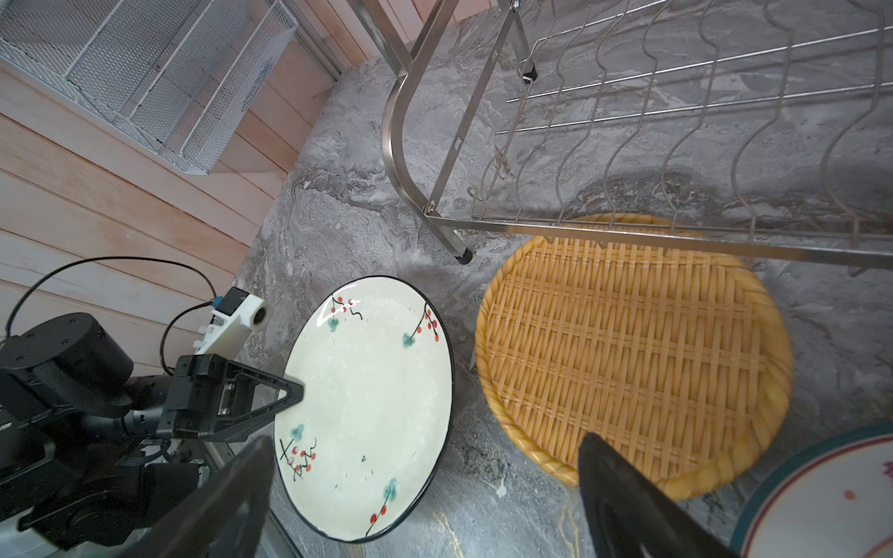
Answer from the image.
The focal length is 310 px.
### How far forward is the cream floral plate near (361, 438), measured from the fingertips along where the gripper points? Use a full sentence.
Looking down the gripper's axis, the fingertips are behind the cream floral plate near (361, 438) by 129 mm.

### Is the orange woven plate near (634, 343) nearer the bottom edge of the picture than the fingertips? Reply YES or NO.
NO.

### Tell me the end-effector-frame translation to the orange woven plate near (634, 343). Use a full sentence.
In the end effector's own frame, reaching the orange woven plate near (634, 343) takes a move of 141 mm to the right, 44 mm down and 102 mm forward.

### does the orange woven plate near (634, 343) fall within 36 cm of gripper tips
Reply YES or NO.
YES.

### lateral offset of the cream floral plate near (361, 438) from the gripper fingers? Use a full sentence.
To be in line with the cream floral plate near (361, 438), the fingertips should slide 55 mm to the left.

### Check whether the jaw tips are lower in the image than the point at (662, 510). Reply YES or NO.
NO.

